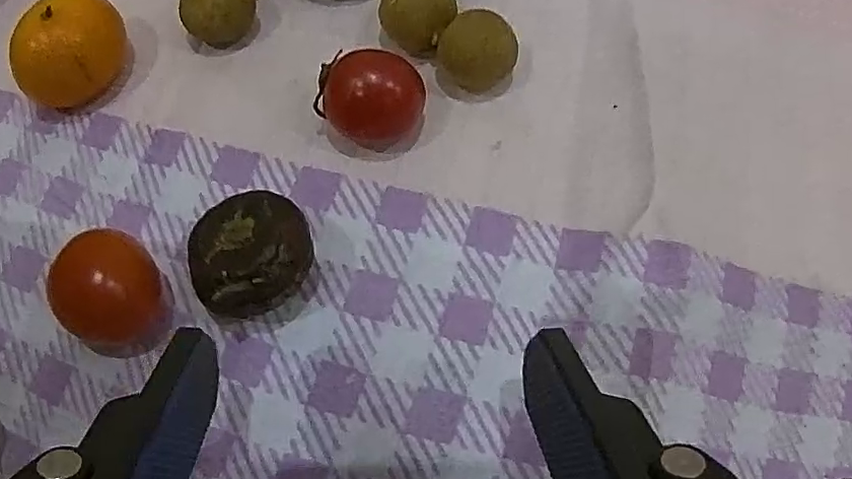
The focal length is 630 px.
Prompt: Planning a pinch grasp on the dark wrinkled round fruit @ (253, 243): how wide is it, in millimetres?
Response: For the dark wrinkled round fruit @ (253, 243), the width is 32 millimetres.

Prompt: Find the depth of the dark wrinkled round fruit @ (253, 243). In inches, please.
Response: The dark wrinkled round fruit @ (253, 243) is at a depth of 5.9 inches.

